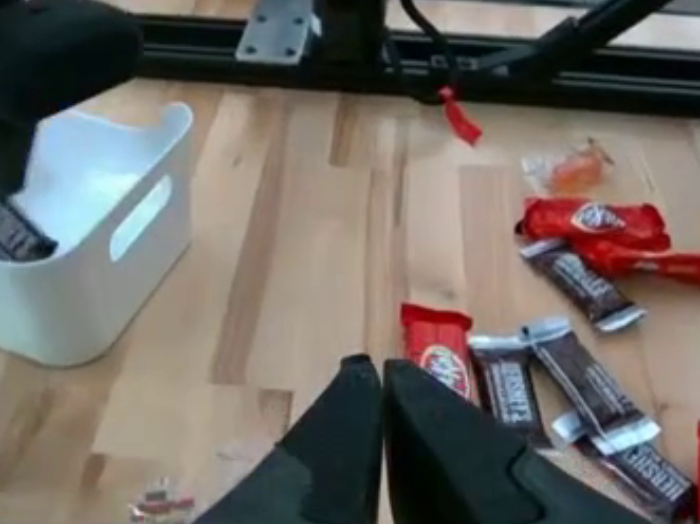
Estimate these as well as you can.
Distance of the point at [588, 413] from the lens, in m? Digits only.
0.325
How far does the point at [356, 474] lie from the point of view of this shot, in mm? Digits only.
68
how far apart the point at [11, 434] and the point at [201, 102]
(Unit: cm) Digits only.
28.9
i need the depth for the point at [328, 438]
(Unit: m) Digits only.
0.076
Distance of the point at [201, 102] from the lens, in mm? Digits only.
511
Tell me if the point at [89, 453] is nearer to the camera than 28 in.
yes
